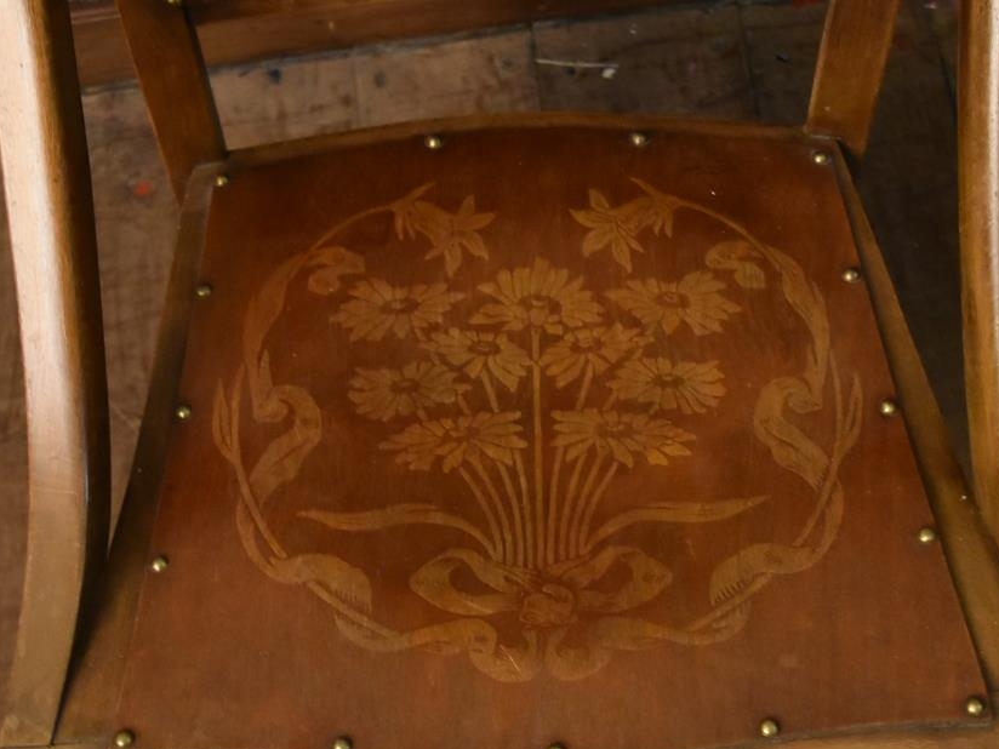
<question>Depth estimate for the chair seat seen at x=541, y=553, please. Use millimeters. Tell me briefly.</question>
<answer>963 mm or so.</answer>
